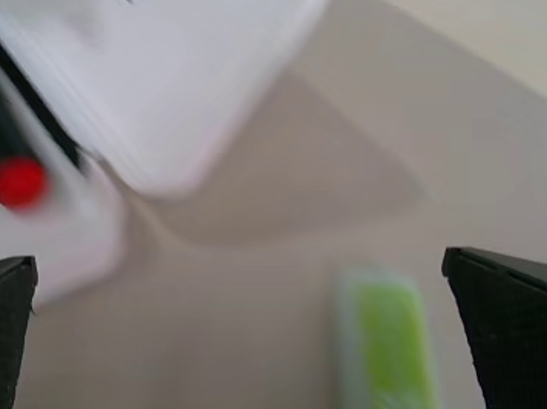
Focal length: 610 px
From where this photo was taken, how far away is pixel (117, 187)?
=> 19.0 cm
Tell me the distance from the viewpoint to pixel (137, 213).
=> 19.0 cm
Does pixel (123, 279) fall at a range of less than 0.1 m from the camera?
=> no
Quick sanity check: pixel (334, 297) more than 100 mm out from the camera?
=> yes
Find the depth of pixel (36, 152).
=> 19.1 cm
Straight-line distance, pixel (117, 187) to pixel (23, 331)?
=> 10.1 cm
